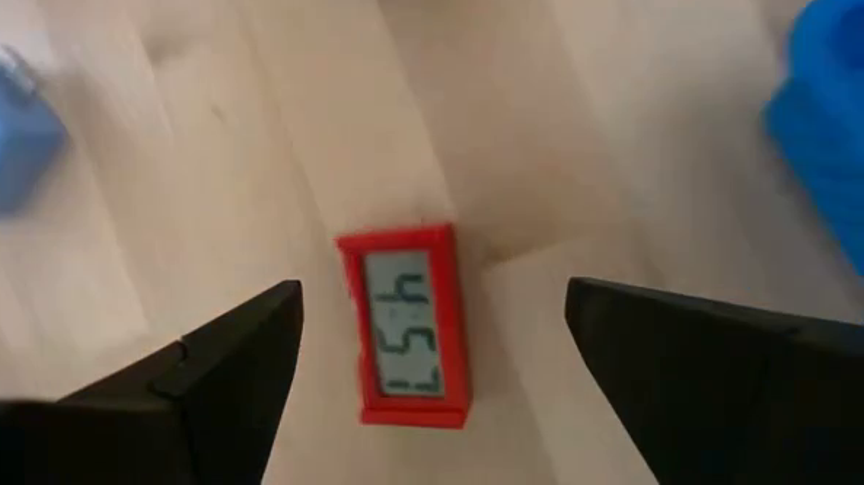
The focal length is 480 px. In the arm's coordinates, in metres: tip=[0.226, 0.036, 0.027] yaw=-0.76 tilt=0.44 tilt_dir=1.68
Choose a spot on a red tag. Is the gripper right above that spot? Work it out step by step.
Red tag: at (405, 324)
Spot straight below the gripper: (476, 270)
Error right in the image ≈ -0.022 m
Error up in the image ≈ -0.019 m
Image right, in the arm's axes = (cos(yaw), sin(yaw)) = (cos(-0.76), sin(-0.76)) = (0.725, -0.689)
Image up, in the arm's axes = (-sin(yaw), cos(yaw)) = (0.689, 0.725)
Move = error right · image right + error up · image up = -0.022 · (0.725, -0.689) + (-0.019) · (0.689, 0.725) = (-0.029, 0.001) m
Goal = tip + move = (0.226, 0.036) + (-0.029, 0.001) = (0.197, 0.037) m
Length of the move = √((-0.029)² + 0.001²) = 0.029 m
Lined up (within 0.02 m)? 0.029 ≥ 0.02, so no
